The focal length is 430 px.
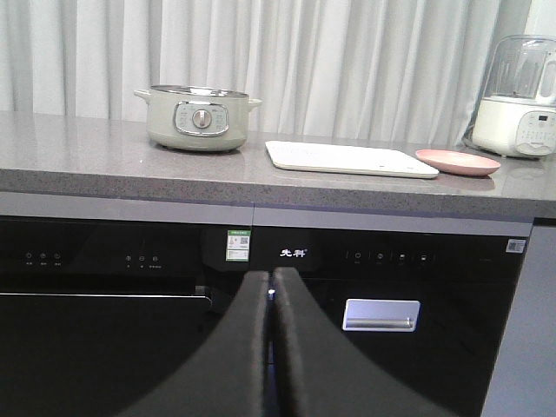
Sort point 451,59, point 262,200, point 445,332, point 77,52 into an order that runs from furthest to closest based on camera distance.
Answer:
point 451,59
point 77,52
point 445,332
point 262,200

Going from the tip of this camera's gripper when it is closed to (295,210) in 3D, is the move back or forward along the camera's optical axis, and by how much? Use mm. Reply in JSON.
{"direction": "forward", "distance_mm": 711}

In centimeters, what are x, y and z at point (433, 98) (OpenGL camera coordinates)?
(56.3, 30.8, -145.6)

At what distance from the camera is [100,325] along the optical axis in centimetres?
84.8

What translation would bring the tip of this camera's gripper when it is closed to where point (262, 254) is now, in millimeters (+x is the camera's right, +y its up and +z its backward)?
(-9, -100, -735)

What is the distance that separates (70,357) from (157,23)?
37.51 inches

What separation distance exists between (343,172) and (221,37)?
645 millimetres

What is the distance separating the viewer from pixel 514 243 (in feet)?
2.991

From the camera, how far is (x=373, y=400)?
0.200ft

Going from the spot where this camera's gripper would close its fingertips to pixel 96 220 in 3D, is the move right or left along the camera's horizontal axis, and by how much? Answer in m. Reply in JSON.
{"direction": "left", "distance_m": 0.313}

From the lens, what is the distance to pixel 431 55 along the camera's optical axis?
141.7 centimetres

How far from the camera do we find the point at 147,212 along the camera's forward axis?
800 mm

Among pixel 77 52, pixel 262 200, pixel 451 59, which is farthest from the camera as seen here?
pixel 451 59

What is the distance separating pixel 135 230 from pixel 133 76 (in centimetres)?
68.7

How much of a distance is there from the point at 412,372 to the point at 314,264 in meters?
0.365

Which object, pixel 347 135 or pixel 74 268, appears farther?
pixel 347 135

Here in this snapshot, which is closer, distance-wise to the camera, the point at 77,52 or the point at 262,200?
the point at 262,200

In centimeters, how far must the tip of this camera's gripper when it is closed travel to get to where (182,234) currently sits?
72.4

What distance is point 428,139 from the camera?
1489mm

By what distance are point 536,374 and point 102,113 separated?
138.0 centimetres

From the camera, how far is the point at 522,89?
1355 mm

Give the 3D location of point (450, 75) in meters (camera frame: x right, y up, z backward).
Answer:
(0.602, 0.378, -1.420)

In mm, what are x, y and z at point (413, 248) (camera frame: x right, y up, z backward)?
(301, -120, -888)

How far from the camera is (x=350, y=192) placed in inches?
32.33

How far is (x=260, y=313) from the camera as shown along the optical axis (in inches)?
3.59

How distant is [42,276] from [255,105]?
590 millimetres

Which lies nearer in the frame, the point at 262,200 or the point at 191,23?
the point at 262,200
